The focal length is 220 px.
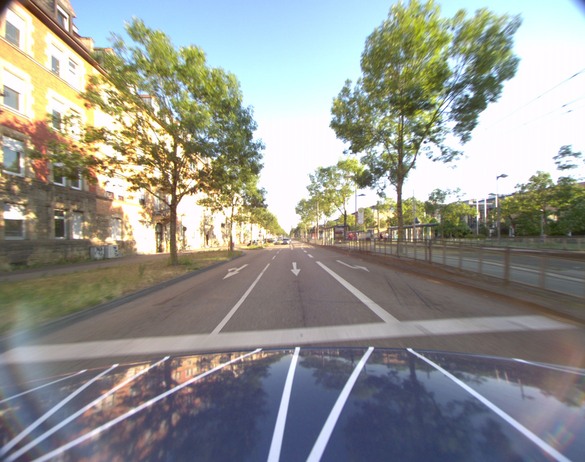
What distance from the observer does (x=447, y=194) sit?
23.0 m

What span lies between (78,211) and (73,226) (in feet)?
3.58

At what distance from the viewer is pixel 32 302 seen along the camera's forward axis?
18.2 feet

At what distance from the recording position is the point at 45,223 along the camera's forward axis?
1356cm

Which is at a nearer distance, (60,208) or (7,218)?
(7,218)

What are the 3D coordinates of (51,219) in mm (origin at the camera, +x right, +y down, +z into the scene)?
(-14857, -692, 13932)

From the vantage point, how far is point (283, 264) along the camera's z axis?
13.4 m

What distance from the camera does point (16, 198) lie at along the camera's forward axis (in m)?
12.3

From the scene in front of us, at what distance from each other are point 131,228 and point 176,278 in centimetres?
1539

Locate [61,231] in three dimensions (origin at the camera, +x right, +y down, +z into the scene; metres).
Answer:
(-17.16, 0.06, 16.69)

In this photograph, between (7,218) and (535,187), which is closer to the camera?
(7,218)

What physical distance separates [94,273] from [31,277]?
7.12 feet

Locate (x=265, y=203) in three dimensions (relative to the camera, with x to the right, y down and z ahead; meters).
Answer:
(-3.04, -3.11, 24.96)

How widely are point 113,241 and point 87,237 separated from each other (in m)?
2.59

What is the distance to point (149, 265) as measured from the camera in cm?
1373

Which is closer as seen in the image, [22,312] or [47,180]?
[22,312]

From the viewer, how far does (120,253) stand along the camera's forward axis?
62.9ft

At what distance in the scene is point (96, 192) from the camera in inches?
678

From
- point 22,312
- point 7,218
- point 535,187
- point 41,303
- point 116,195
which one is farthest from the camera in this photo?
point 535,187

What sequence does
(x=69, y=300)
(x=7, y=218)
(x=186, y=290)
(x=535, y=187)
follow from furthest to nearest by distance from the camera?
(x=535, y=187) → (x=7, y=218) → (x=186, y=290) → (x=69, y=300)

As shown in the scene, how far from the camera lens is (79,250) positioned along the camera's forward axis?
50.8 feet

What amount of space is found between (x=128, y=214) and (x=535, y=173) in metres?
42.1

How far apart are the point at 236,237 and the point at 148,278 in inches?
2093
